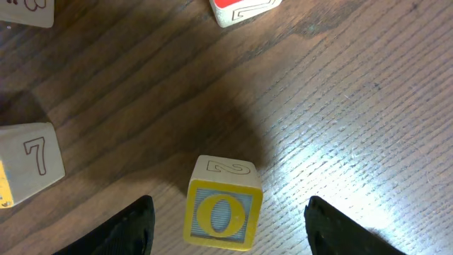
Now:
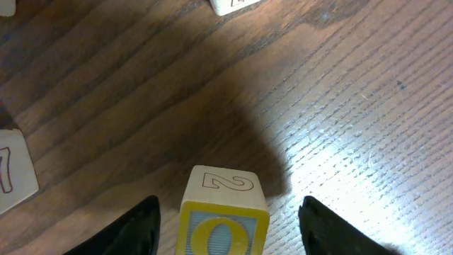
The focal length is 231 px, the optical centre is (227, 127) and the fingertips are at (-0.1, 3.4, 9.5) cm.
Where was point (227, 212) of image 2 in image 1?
[228, 190]
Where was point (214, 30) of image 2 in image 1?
[217, 40]
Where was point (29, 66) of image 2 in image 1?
[62, 70]
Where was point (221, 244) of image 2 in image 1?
[222, 217]
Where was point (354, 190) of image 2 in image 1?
[340, 179]
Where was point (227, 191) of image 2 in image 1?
[228, 174]
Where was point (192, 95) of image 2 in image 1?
[198, 94]
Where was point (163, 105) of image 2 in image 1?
[173, 102]
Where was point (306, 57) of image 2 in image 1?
[296, 62]
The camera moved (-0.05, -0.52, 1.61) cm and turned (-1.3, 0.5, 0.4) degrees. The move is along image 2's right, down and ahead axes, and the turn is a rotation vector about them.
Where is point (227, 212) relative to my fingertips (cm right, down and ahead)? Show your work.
In image 1: (228, 190)
Lens distortion: small
Corrected for the turn = (228, 190) rotated by (1.3, -0.5, -0.4) degrees = (226, 184)
Disparity in y = 184 - 212 = -28 px
Pixels from centre = 184 - 127 = 57 px
Depth = (focal length × move down - pixels from centre × move ahead) / disparity = (231 × (-0.52) - 57 × 1.61) / (-28) = (-120.12 - 91.77) / (-28) = -211.89 / (-28) = 7.6 cm
Right of the camera = (x - centre x) × depth / focal length = (227 - 227) × 7.6 / 231 = 0.0 cm
Down from the camera = (y - centre y) × depth / focal length = (212 - 127) × 7.6 / 231 = 2.8 cm
Offset = (right, down, depth) - fingertips = (0.0, 2.8, 7.6) - (-0.1, 3.4, 9.5) = (0.1, -0.6, -1.9) cm
Would closing now pinch that exact spot? maybe
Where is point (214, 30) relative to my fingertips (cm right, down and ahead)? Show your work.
In image 1: (217, 40)
Lens distortion: small
Corrected for the turn = (217, 40) rotated by (1.3, -0.5, -0.4) degrees = (214, 34)
Disparity in y = 34 - 30 = 4 px, too small to triangulate
Depth ≈ 9.1 cm
Right of the camera = (x - centre x) × depth / focal length = (214 - 227) × 9.1 / 231 = -0.5 cm
Down from the camera = (y - centre y) × depth / focal length = (30 - 127) × 9.1 / 231 = -3.8 cm
Offset = (right, down, depth) - fingertips = (-0.5, -3.8, 9.1) - (-0.1, 3.4, 9.5) = (-0.4, -7.2, -0.4) cm
Would closing now pinch that exact spot? no
